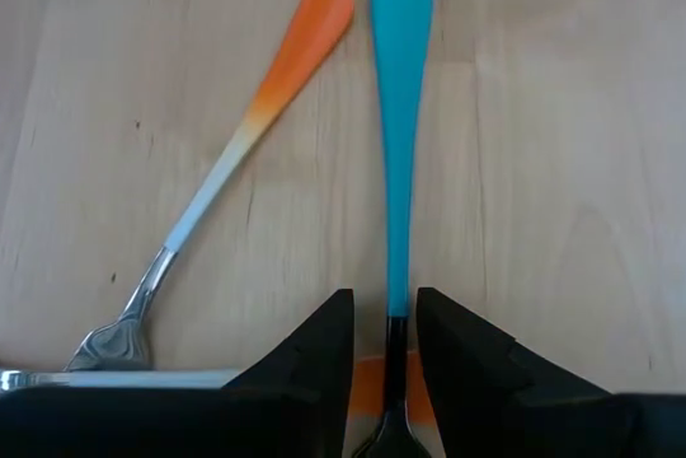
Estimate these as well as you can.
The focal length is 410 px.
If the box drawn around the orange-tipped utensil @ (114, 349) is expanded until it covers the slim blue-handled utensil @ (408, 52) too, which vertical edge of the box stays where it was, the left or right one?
left
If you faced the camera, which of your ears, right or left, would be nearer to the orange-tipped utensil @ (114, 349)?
right
